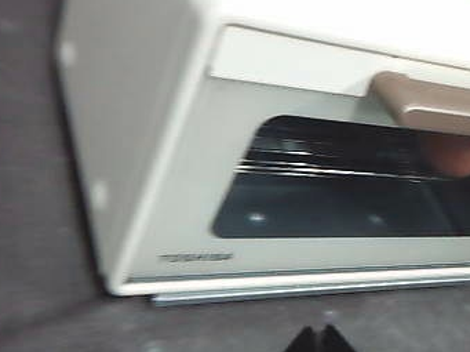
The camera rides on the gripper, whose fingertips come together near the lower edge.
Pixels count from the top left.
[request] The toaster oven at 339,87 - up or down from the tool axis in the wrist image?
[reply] Head up to aim at the toaster oven at 339,87.
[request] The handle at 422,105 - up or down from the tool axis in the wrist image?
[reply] Head up to aim at the handle at 422,105.
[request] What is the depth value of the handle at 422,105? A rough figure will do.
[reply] 0.26 m.
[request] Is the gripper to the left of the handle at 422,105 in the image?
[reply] Yes
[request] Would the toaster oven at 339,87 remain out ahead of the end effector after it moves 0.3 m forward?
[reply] No
